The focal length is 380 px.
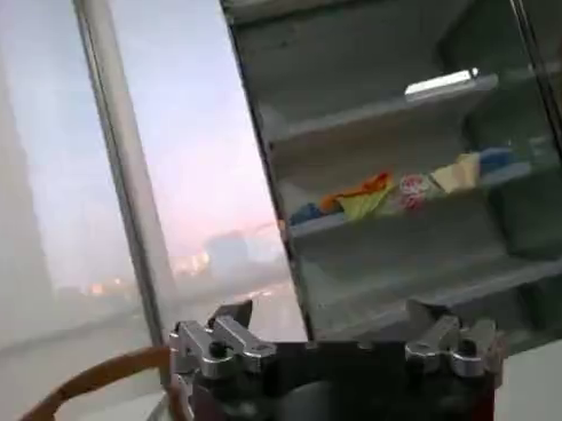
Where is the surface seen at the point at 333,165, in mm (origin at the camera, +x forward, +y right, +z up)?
(1662, 236, 199)

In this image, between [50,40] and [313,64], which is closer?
[313,64]

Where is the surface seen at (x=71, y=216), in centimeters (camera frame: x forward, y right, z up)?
(189.6, -100.8, -3.1)

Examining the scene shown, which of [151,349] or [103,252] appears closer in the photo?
[151,349]

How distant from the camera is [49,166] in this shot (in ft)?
6.312

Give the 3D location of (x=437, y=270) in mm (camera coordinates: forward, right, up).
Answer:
(1587, 682, -261)

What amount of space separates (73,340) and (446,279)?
172.0cm

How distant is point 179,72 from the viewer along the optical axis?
1.948m

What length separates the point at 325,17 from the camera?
171.0 cm

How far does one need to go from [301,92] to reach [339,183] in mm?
453

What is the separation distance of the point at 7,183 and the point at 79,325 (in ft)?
2.542

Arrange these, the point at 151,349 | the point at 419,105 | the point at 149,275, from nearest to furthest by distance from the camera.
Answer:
the point at 419,105 < the point at 151,349 < the point at 149,275

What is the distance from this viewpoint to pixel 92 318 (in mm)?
1854

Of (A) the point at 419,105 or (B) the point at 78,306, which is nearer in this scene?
(A) the point at 419,105

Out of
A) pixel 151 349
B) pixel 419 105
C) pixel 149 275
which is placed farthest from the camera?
pixel 149 275

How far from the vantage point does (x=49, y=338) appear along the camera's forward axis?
6.075 feet

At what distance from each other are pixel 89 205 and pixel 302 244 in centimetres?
107.2

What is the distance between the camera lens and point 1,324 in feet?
6.103

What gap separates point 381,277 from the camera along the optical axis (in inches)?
62.71

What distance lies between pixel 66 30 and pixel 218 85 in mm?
818

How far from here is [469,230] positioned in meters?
1.601

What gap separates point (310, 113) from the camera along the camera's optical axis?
1711 mm

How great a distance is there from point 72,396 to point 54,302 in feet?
1.782
